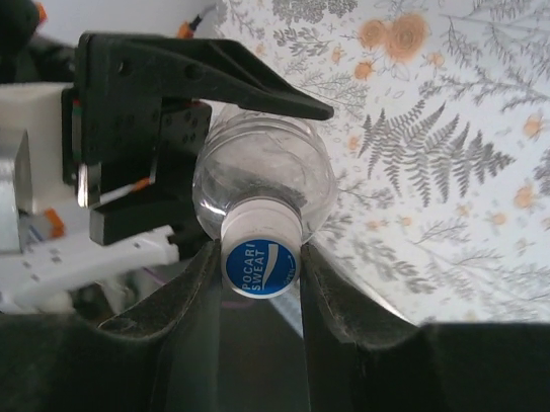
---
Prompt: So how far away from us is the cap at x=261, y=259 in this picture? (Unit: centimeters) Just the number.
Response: 12.3

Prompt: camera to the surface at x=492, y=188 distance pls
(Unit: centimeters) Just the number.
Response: 35.0

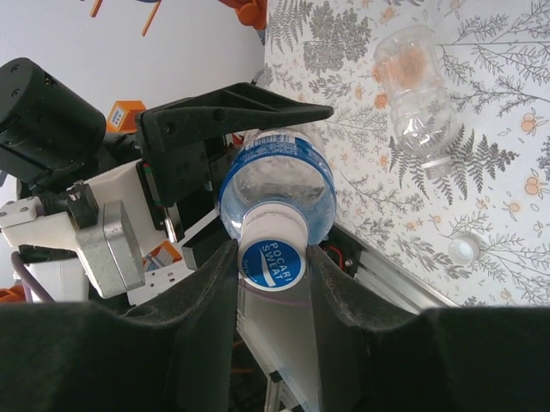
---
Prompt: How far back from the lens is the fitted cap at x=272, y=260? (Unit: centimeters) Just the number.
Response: 13.9

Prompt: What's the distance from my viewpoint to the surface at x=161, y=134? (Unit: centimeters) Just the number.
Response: 19.0

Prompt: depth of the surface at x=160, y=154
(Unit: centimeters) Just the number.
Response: 20.6

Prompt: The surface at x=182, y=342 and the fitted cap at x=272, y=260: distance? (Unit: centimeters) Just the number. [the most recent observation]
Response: 7.8

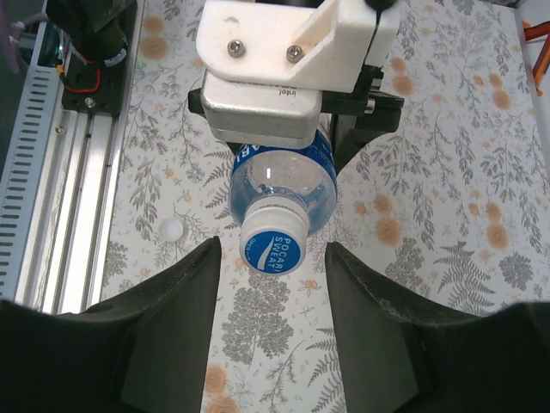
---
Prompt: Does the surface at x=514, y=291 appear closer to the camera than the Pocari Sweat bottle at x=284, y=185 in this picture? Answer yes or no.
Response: no

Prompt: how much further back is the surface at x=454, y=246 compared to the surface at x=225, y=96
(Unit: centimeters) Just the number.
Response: 40.4

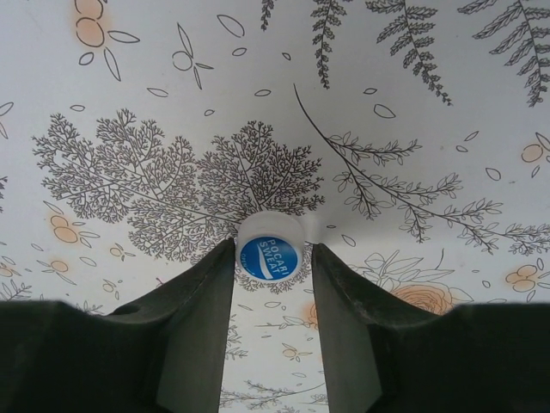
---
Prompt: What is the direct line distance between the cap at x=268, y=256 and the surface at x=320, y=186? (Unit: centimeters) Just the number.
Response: 3.6

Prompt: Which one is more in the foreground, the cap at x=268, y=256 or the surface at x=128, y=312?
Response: surface at x=128, y=312

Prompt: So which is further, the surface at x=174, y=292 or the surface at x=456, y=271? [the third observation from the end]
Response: surface at x=456, y=271

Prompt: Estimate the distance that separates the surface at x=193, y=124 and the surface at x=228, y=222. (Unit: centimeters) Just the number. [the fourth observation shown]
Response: 4.6

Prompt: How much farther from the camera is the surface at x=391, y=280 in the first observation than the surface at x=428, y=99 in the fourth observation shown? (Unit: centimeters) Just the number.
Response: 31.6

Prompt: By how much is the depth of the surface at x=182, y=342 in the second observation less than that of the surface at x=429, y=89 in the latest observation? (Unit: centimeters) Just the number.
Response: 5.2

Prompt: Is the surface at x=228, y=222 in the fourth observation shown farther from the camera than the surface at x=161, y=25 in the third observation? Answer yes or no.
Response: no

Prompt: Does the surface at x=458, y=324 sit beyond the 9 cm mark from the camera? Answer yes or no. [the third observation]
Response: no

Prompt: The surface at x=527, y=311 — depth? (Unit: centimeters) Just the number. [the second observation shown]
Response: 3.4

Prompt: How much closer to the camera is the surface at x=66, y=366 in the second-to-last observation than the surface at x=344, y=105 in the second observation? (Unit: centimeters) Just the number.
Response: 47.3

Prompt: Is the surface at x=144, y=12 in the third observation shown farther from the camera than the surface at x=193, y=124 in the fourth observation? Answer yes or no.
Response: yes

